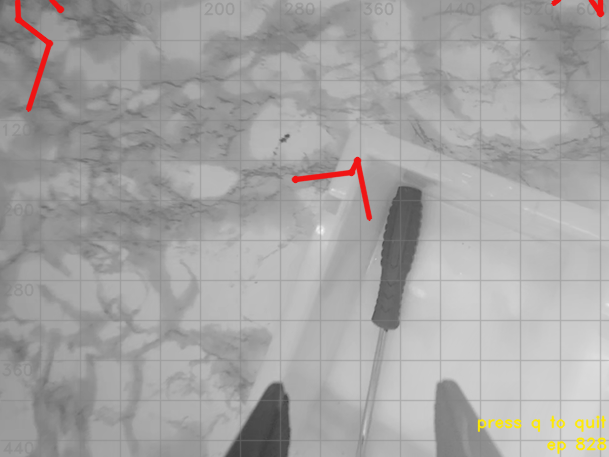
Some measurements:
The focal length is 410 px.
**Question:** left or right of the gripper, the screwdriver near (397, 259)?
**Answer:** right

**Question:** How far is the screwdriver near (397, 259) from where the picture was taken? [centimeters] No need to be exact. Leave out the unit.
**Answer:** 22

